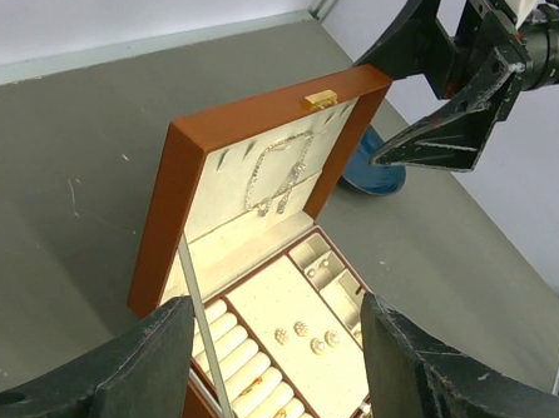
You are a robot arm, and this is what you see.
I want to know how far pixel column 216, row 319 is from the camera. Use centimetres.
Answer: 39.7 cm
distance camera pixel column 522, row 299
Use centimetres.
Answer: 79.4 cm
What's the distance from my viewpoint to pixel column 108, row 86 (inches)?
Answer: 21.9 in
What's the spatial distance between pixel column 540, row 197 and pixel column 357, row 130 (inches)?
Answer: 23.2 in
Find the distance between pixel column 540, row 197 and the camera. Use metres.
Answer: 0.886 m
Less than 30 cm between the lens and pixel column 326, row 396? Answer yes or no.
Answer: No
